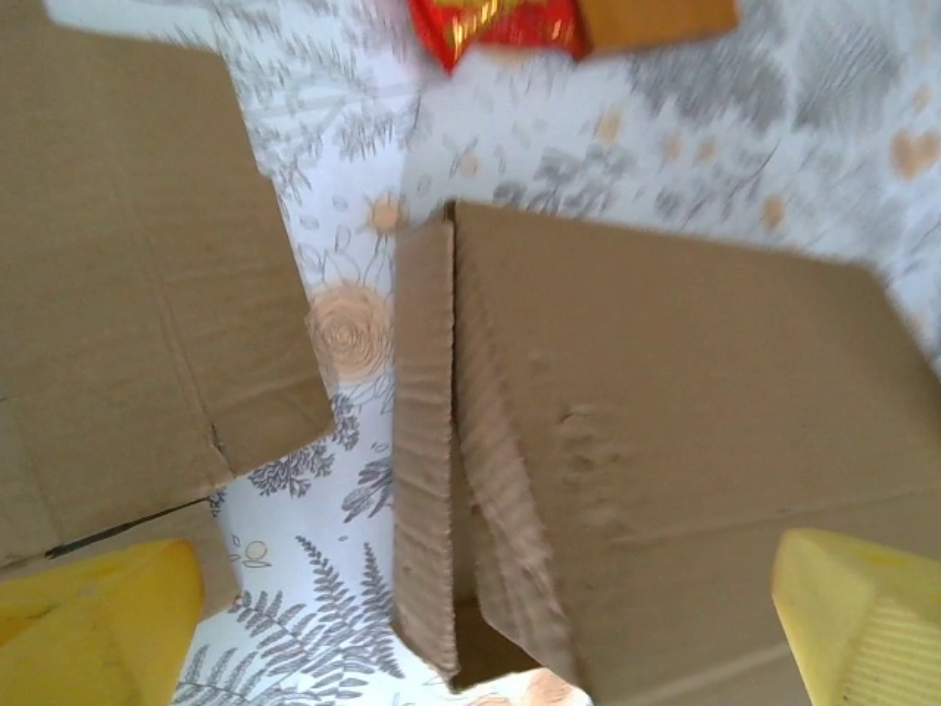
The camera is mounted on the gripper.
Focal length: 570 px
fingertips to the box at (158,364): 14.4 cm.
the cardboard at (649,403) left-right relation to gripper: Right.
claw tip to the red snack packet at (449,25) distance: 22.9 cm.
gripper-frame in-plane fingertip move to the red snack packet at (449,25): Left: 1.4 cm / up: 9.2 cm.
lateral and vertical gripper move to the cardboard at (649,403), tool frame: Right: 5.6 cm / down: 2.7 cm.
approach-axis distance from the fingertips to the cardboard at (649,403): 9.7 cm.
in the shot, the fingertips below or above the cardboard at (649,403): Below.
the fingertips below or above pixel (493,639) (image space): Above.
